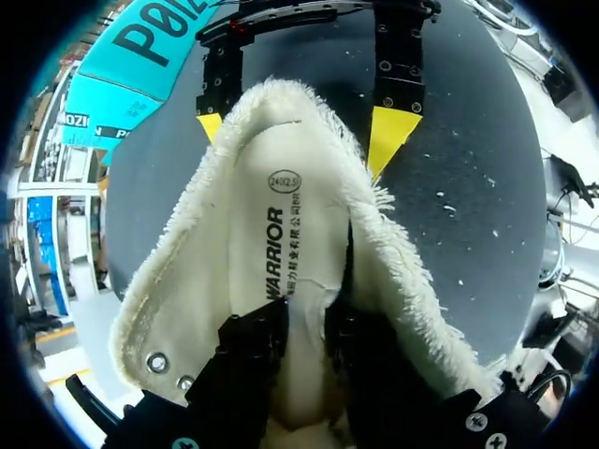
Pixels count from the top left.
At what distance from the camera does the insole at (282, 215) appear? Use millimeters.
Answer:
102
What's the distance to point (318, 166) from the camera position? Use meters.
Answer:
0.094
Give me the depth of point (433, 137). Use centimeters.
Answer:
8.8
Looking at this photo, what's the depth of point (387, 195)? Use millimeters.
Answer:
100
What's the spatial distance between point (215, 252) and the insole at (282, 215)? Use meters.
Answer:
0.039
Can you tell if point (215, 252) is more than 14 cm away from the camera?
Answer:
nope
